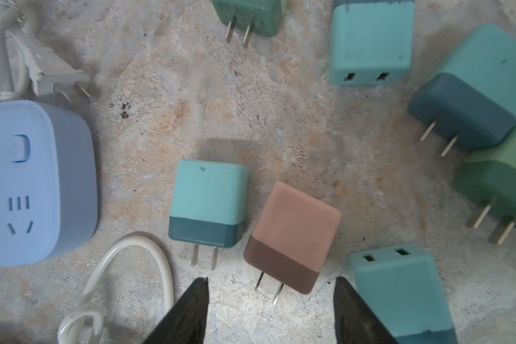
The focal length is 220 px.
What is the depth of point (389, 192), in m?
0.137
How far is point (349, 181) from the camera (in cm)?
14.1
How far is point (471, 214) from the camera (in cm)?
12.0
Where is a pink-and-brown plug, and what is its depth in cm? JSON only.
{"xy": [294, 228], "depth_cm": 11.9}
